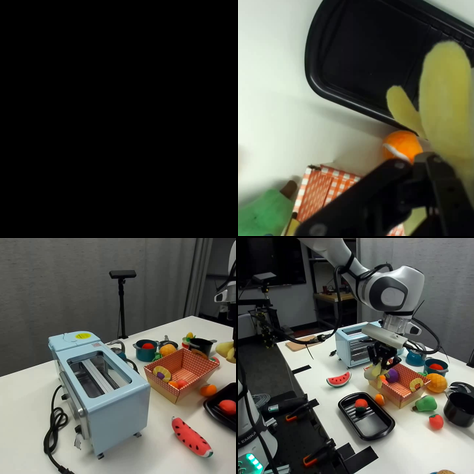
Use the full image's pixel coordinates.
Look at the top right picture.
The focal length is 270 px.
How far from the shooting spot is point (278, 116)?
353 millimetres

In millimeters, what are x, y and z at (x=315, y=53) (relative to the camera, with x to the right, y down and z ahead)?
(-45, -73, 315)

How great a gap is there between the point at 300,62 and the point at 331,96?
2.49 inches

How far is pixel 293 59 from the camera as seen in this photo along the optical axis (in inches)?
13.46

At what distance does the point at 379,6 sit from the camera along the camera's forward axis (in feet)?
1.075

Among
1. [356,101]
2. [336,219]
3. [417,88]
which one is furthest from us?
[417,88]

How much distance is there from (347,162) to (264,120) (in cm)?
11.6

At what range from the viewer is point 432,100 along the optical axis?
12.7 centimetres

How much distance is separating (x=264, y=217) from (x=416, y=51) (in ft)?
0.878

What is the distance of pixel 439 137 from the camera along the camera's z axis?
12.6cm

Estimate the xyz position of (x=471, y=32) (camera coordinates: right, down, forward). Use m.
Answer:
(0.143, -0.107, 0.315)

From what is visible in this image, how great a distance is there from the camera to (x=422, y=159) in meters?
0.133

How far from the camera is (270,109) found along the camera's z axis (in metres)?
0.351

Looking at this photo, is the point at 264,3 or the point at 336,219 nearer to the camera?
the point at 336,219

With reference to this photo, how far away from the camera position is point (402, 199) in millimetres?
119

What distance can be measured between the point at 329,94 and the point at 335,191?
0.132 metres

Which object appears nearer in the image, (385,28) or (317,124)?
(385,28)

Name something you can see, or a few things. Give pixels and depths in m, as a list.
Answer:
- black tray (370, 47): 0.338 m
